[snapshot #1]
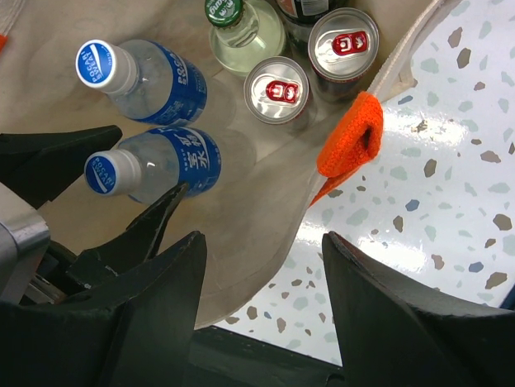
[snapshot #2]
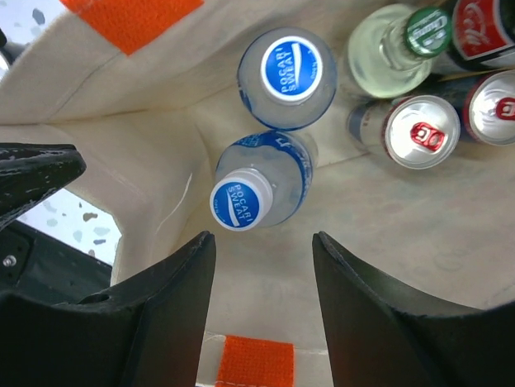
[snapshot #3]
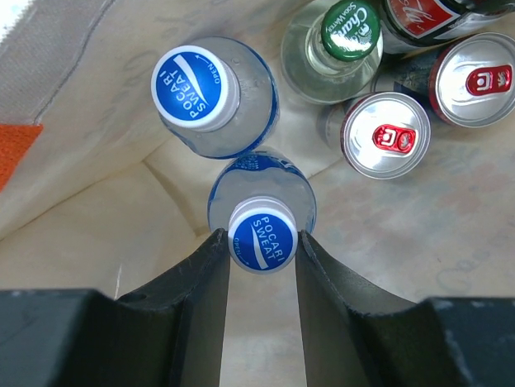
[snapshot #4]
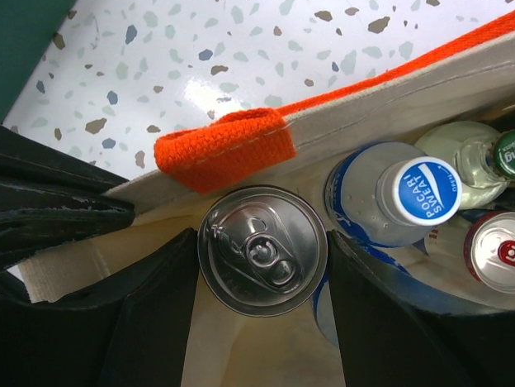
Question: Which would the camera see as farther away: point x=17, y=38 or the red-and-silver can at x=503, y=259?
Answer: Point x=17, y=38

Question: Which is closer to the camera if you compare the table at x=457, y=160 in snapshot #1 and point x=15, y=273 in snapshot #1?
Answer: Point x=15, y=273 in snapshot #1

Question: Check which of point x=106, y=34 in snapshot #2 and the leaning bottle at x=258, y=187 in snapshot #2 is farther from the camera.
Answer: The leaning bottle at x=258, y=187 in snapshot #2

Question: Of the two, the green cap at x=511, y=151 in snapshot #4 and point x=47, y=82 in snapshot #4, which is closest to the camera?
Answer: The green cap at x=511, y=151 in snapshot #4

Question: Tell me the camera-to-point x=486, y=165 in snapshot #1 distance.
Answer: 345 mm

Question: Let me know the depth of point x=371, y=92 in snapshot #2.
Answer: 245 mm

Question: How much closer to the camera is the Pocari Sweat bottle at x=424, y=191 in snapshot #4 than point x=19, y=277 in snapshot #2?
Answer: 279 mm

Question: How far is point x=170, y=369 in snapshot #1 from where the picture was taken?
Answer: 95 mm

